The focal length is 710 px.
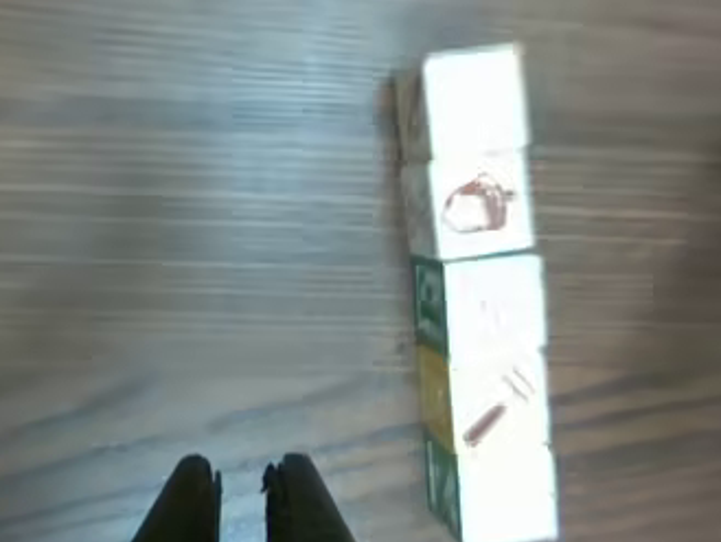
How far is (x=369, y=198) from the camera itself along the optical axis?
0.839ft

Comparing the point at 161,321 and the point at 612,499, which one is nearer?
the point at 161,321

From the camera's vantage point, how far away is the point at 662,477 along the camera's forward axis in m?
0.294

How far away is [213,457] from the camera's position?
249 millimetres

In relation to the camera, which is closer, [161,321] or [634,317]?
[161,321]

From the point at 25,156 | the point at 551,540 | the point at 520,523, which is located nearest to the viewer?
the point at 25,156

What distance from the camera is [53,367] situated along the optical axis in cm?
23.2

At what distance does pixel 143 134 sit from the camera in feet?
0.764

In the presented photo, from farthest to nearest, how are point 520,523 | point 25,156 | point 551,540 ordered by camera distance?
point 551,540 → point 520,523 → point 25,156

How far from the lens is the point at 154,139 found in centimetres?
23.4

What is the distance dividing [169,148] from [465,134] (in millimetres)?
97

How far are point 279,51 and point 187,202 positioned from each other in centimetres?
6.1

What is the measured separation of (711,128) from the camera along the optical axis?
288mm

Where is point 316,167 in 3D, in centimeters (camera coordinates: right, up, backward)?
(-1.6, 3.6, -25.0)

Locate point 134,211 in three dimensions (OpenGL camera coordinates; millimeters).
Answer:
(-77, 20, -234)

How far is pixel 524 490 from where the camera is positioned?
0.806ft

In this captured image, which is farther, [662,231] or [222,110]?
[662,231]

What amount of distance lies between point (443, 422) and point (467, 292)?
0.045 m

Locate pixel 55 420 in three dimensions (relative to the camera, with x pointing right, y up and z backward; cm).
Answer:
(-10.4, -5.2, -23.3)

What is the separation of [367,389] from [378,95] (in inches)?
4.11

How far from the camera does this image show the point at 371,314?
0.851 ft

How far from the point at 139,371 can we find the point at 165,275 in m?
0.035

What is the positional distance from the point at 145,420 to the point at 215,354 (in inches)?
1.32
